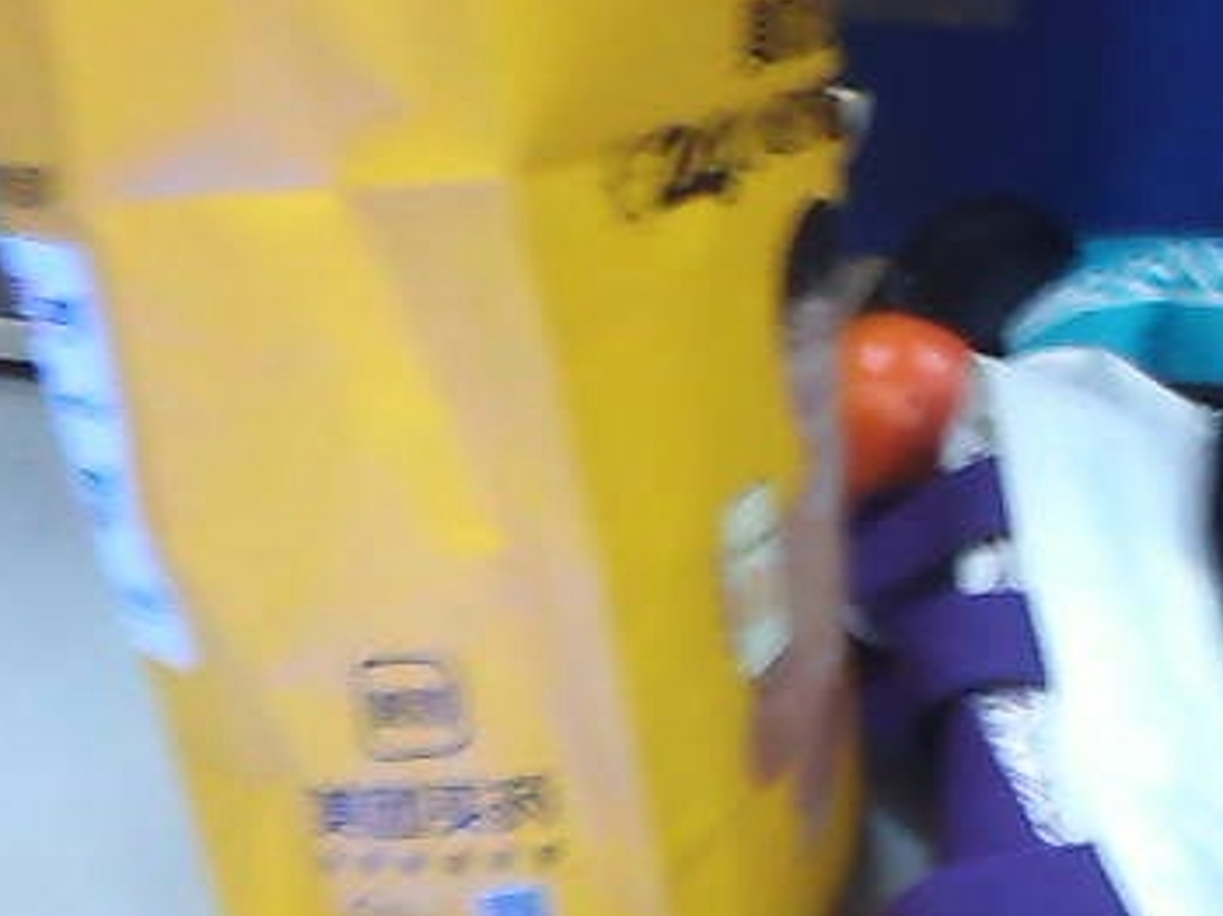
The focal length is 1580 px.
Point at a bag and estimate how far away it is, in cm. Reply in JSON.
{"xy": [382, 22], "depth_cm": 23.2}
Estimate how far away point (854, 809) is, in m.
0.40
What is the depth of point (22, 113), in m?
0.28
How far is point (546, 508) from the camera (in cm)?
25.5
